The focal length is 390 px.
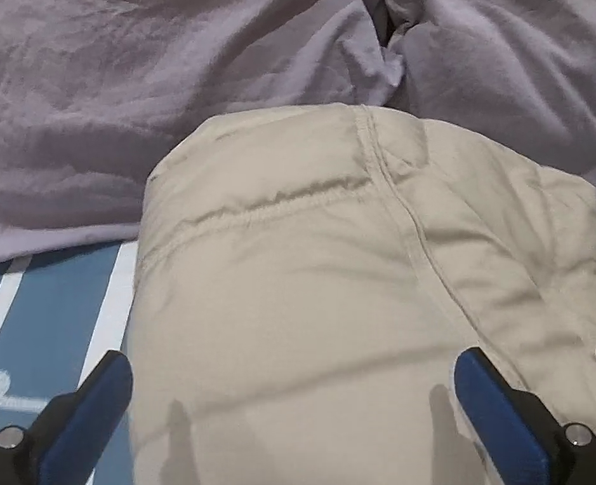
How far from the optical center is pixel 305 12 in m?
0.308

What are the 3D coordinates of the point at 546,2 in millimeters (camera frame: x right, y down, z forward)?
(240, -232, 265)

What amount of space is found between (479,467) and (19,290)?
1.249 feet

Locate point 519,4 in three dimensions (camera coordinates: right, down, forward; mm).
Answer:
(215, -231, 281)

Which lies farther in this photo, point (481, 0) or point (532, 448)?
point (481, 0)

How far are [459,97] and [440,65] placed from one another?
35 mm

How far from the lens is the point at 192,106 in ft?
0.953

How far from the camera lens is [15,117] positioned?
0.851 feet

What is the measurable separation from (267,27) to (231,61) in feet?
0.145

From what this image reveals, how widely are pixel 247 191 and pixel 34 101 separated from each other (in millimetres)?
233

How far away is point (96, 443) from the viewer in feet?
0.250

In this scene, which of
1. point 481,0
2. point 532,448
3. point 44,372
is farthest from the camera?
point 481,0

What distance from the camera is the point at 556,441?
0.062 m

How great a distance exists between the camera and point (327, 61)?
0.319 meters

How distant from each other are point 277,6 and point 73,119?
7.61 inches

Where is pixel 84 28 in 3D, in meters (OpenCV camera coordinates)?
(-0.172, -0.173, 0.245)

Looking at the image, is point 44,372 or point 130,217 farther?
point 130,217

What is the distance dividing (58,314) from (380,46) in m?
0.398

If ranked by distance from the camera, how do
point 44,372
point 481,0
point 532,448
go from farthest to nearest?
point 481,0, point 44,372, point 532,448

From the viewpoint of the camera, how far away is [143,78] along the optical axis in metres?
0.276

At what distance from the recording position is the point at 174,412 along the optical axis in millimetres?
129

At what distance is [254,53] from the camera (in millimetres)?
295

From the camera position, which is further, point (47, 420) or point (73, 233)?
point (73, 233)
